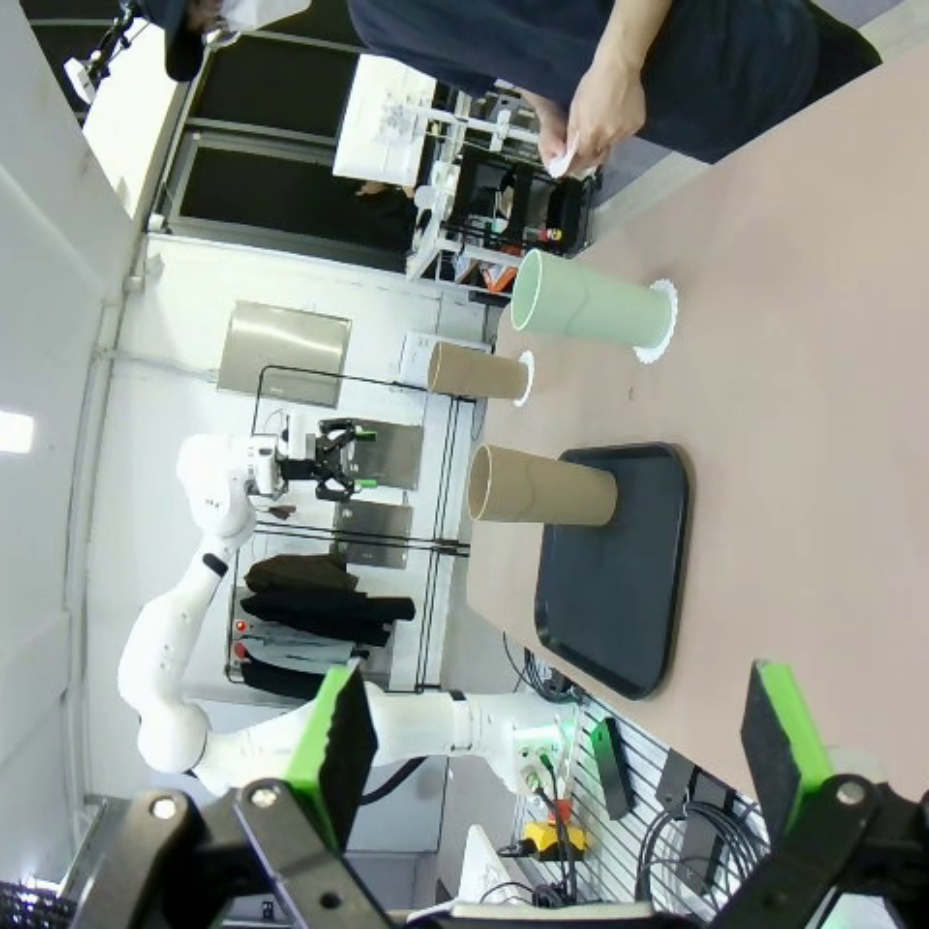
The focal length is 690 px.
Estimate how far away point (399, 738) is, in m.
1.07
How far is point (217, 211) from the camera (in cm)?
426.4
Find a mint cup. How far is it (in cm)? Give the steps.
Pixel: (585, 302)
Edge pixels: (512, 289), (677, 326)
Apparent size = √((677 - 512)² + (326 - 289)²) = 169 px
True size ≈ 18.4 cm
Distance from the camera = focal length · true size / apparent size = 690 · 18.4 / 169 = 75.1 cm
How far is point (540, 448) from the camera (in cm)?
105.2
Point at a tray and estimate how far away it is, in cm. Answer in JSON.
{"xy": [624, 569], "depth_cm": 76.0}
